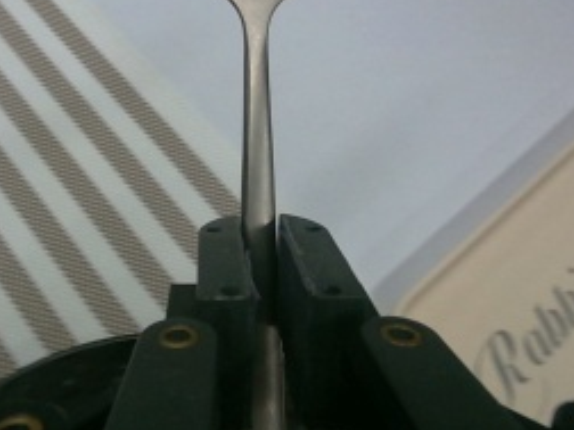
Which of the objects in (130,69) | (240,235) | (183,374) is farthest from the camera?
(130,69)

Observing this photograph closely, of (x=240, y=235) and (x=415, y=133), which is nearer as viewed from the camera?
(x=240, y=235)

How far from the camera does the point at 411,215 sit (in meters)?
0.237

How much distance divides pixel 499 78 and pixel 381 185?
0.327 ft

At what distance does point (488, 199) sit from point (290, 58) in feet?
0.394

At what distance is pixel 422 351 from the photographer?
0.069 metres

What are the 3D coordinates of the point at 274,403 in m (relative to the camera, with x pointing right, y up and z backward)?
(-0.002, -0.034, -0.088)

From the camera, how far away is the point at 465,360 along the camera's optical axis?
0.208 m

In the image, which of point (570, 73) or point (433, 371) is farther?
point (570, 73)

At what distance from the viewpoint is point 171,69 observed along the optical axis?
0.811ft

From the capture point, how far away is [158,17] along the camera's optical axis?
0.259 meters

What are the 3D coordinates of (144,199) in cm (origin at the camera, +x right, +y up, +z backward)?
(-6.4, 0.7, -21.6)

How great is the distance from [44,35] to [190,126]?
0.305ft

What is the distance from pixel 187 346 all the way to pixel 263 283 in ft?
0.111

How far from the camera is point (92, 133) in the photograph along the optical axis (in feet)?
0.736

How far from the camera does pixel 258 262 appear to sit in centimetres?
10.0

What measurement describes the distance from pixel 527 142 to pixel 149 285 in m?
0.201

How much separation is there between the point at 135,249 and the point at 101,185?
35 millimetres

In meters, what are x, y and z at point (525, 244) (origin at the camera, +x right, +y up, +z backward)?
(0.105, -0.013, -0.238)

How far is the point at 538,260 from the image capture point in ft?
0.773

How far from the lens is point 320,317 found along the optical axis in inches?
3.07

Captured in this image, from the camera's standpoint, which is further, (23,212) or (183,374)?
(23,212)

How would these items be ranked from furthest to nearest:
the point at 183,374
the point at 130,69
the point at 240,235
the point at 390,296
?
the point at 130,69 > the point at 390,296 > the point at 240,235 > the point at 183,374
